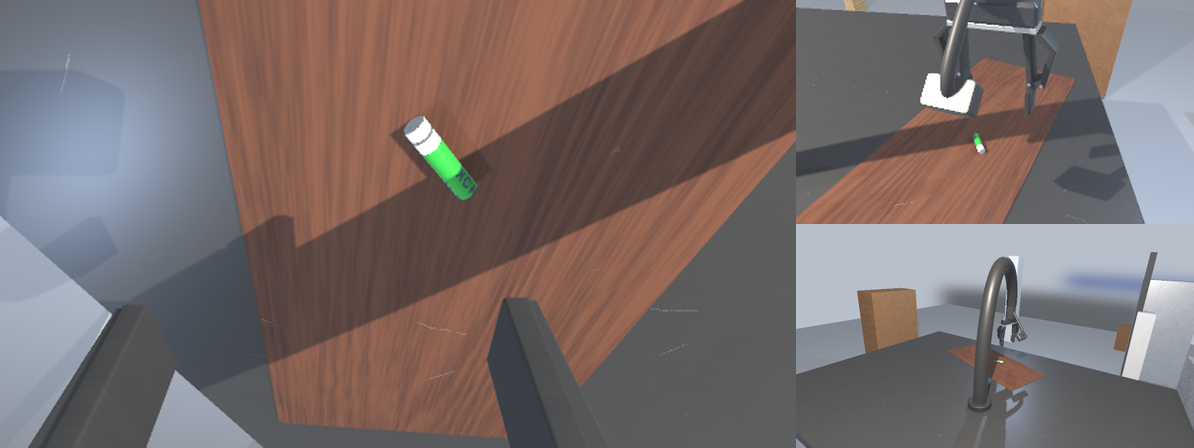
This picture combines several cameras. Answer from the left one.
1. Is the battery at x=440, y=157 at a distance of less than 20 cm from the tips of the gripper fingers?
Yes.
